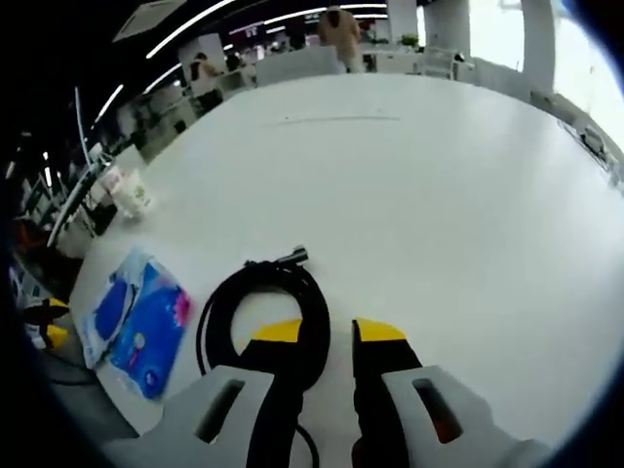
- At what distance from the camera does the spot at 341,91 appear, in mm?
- approximately 499 millimeters
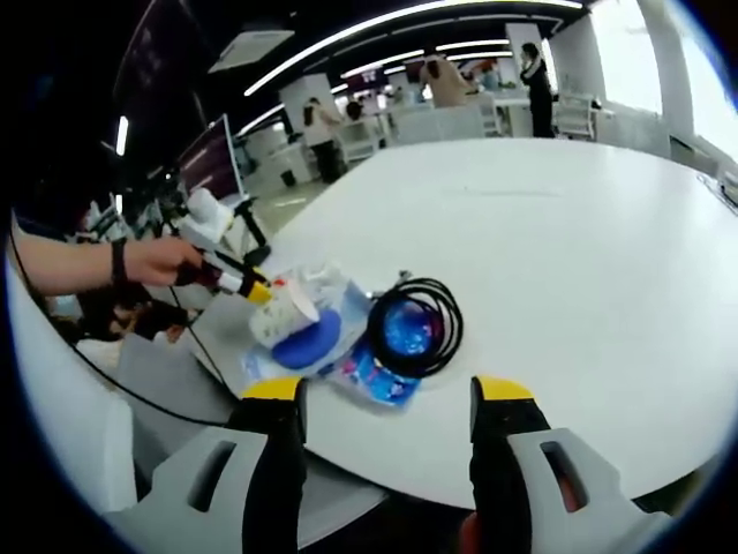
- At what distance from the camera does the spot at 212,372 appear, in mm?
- approximately 318 millimeters
